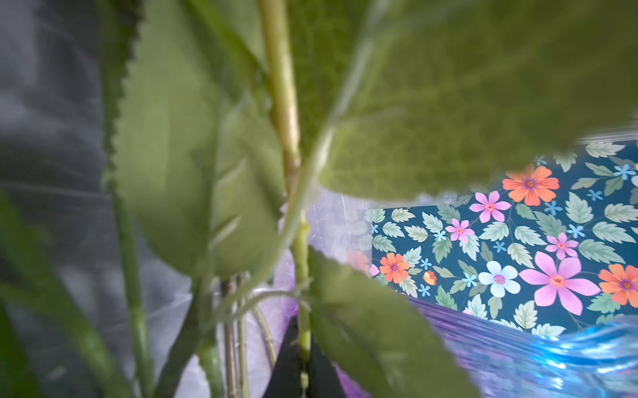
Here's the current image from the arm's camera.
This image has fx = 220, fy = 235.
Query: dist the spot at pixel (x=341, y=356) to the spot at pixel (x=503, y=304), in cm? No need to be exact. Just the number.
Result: 78
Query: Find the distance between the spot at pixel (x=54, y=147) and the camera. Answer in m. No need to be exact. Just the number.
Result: 0.06
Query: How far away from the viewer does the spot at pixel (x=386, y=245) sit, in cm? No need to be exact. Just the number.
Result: 75
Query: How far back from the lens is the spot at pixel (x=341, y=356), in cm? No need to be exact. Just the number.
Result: 7
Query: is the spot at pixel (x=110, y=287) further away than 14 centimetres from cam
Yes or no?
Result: No.
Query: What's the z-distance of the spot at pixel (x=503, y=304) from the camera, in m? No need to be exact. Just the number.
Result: 0.60
